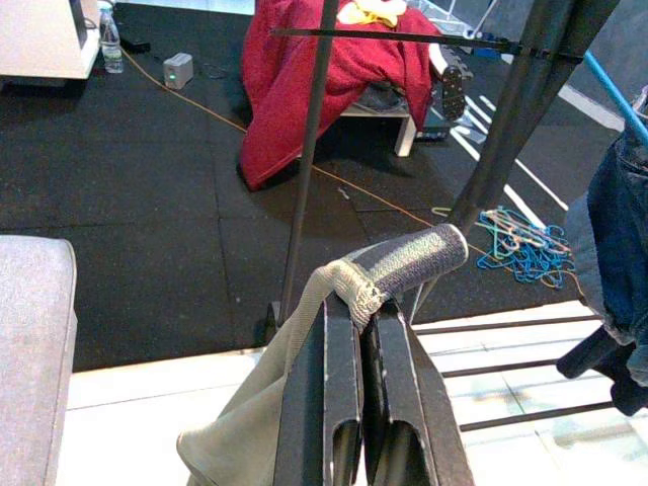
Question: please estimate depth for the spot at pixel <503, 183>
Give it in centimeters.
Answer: ~25.4cm

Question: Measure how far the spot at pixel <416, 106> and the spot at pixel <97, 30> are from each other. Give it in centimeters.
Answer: ~134.2cm

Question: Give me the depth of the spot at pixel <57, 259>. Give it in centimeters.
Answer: ~64.9cm

